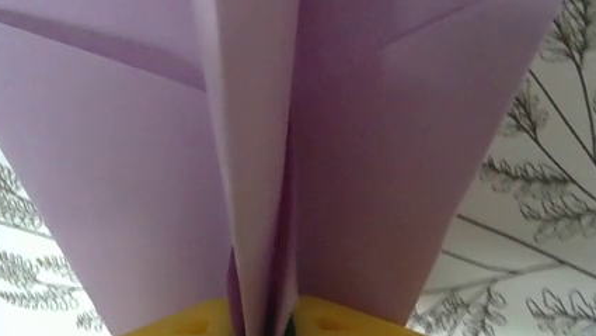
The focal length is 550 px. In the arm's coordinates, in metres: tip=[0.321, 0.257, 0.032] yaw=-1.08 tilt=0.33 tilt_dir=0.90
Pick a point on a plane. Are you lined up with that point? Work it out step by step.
Plane: pixel (251, 28)
Where the gripper would land: (261, 321)
Error right in the picture: about 0.002 m
Error up in the picture: about 0.049 m
Picture right, in the arm's axes = (cos(yaw), sin(yaw)) = (cos(-1.08), sin(-1.08)) = (0.471, -0.882)
Picture up, in the arm's axes = (-sin(yaw), cos(yaw)) = (0.882, 0.471)
Move = error right * picture right + error up * picture up = 0.002 * (0.471, -0.882) + 0.049 * (0.882, 0.471) = (0.044, 0.021) m
Target = tip + move = (0.321, 0.257) + (0.044, 0.021) = (0.365, 0.278) m
Distance to move = sqrt(0.044^2 + 0.021^2) = 0.049 m
Lined up (within 0.02 m)? 0.049 >= 0.02, so no
